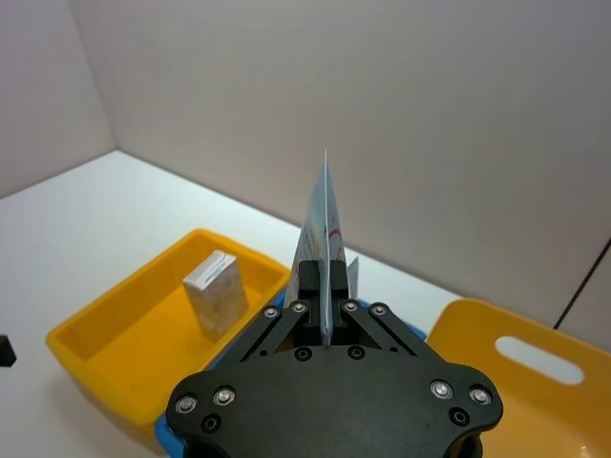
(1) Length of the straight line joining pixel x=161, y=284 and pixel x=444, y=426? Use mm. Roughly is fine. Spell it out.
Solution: Four hundred eighty-six millimetres.
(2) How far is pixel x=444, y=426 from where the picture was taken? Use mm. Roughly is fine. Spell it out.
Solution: Ninety-six millimetres.
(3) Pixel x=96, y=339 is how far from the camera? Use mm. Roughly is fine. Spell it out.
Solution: Four hundred fifty-six millimetres.
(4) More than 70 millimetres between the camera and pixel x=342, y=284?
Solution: Yes.
